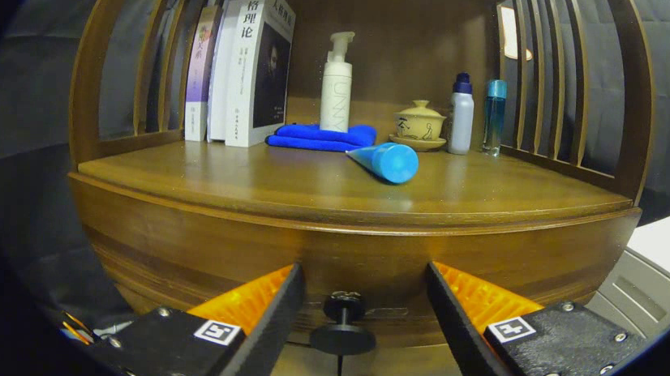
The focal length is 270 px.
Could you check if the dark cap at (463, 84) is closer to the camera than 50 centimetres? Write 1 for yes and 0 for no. 1
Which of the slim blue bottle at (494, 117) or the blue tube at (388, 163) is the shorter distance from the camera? Should be the blue tube.
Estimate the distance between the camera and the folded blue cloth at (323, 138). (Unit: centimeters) Around 33.6 centimetres.
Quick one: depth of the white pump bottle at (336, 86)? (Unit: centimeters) Around 35.2 centimetres.
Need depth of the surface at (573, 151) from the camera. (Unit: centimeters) Its depth is about 22.0 centimetres.
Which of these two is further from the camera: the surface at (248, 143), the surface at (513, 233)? The surface at (248, 143), it's more distant.
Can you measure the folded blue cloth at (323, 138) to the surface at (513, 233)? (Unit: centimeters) I'd say 26.0 centimetres.
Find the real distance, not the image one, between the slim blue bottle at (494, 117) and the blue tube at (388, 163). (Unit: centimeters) 28.8 centimetres or so.
